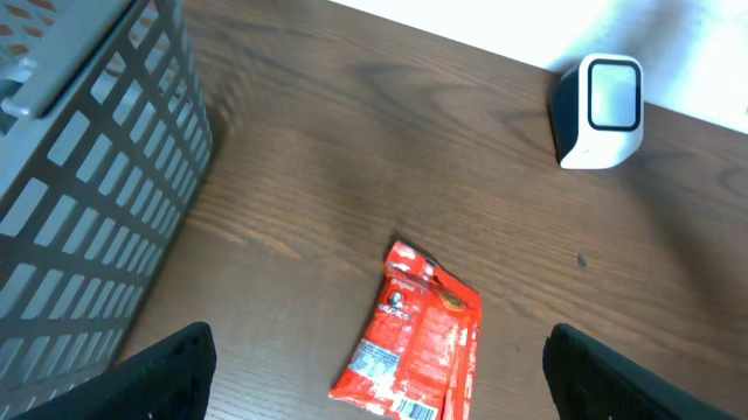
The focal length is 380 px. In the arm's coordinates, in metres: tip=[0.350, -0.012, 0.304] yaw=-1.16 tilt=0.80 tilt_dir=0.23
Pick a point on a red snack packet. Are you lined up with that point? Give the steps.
Red snack packet: at (406, 379)
Spot straight below the gripper: (319, 340)
Gap right in the image ≈ 0.083 m
Gap up in the image ≈ -0.035 m
Image right, in the arm's axes = (cos(yaw), sin(yaw)) = (cos(-1.16), sin(-1.16)) = (0.399, -0.917)
Image up, in the arm's axes = (-sin(yaw), cos(yaw)) = (0.917, 0.399)
Move = gap right · image right + gap up · image up = 0.083 · (0.399, -0.917) + (-0.035) · (0.917, 0.399) = (0.001, -0.090) m
New position = tip + move = (0.350, -0.012) + (0.001, -0.090) = (0.351, -0.102) m
Length of the move = √(0.001² + (-0.090)²) = 0.090 m
Lined up (within 0.02 m)? 0.090 ≥ 0.02, so no
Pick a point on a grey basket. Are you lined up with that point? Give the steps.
Grey basket: at (108, 139)
Spot straight below the gripper: (319, 340)
Gap right in the image ≈ -0.131 m
Gap up in the image ≈ 0.105 m
Image right, in the arm's axes = (cos(yaw), sin(yaw)) = (cos(-1.16), sin(-1.16)) = (0.399, -0.917)
Image up, in the arm's axes = (-sin(yaw), cos(yaw)) = (0.917, 0.399)
Move = gap right · image right + gap up · image up = -0.131 · (0.399, -0.917) + 0.105 · (0.917, 0.399) = (0.044, 0.162) m
New position = tip + move = (0.350, -0.012) + (0.044, 0.162) = (0.394, 0.150) m
Length of the move = √(0.044² + 0.162²) = 0.168 m
Lined up (within 0.02 m)? 0.168 ≥ 0.02, so no
